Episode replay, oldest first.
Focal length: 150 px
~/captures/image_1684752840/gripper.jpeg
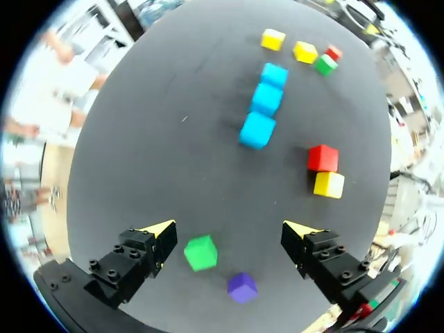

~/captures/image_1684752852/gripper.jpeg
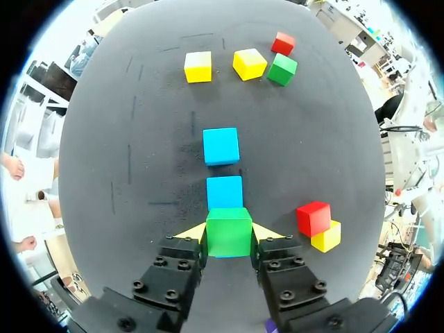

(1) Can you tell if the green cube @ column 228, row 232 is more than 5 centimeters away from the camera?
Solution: yes
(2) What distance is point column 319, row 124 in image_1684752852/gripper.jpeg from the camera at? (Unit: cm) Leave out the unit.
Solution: 16.8
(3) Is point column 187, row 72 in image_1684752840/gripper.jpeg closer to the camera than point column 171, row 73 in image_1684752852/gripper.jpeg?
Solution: no
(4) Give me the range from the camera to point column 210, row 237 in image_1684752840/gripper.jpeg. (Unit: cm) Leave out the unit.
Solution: 17.5
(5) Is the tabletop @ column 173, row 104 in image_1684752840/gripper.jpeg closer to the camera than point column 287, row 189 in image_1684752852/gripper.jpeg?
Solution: no
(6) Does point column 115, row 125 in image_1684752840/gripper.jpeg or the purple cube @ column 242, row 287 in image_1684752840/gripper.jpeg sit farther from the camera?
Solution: point column 115, row 125 in image_1684752840/gripper.jpeg
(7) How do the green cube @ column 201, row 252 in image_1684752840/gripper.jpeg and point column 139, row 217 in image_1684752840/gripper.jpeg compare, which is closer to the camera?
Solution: green cube @ column 201, row 252 in image_1684752840/gripper.jpeg
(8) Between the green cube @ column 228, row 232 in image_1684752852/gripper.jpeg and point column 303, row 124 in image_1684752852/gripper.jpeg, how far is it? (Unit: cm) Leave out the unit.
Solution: 15.9
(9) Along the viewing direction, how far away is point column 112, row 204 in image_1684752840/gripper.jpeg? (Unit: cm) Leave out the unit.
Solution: 17.4
